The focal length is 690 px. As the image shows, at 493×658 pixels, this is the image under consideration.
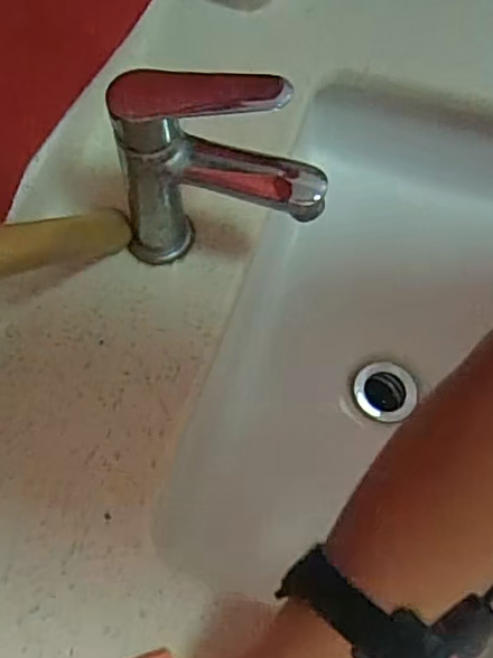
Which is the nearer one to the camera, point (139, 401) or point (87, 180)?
point (139, 401)

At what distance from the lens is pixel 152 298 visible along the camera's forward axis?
52.1cm

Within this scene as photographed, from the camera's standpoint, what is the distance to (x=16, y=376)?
0.490 metres

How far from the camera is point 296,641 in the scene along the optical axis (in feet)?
1.207

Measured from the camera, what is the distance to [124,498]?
0.456 meters

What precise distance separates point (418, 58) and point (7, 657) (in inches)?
25.90

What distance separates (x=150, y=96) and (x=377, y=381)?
1.247ft

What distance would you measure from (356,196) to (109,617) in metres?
0.484

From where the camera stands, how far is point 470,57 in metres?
0.722

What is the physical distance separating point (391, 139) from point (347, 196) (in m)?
0.080

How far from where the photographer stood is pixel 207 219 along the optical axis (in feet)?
1.810

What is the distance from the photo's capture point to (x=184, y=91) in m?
0.412

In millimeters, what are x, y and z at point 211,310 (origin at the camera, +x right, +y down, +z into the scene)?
(-29, -15, 521)

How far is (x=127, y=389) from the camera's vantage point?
0.494 m

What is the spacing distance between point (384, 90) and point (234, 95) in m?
0.273

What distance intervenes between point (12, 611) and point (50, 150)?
330 millimetres

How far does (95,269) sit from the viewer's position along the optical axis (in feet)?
1.751

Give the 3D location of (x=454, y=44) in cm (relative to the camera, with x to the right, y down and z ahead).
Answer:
(21.1, -29.6, 71.5)

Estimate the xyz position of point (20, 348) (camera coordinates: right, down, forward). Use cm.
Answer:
(-17.0, 1.4, 50.0)
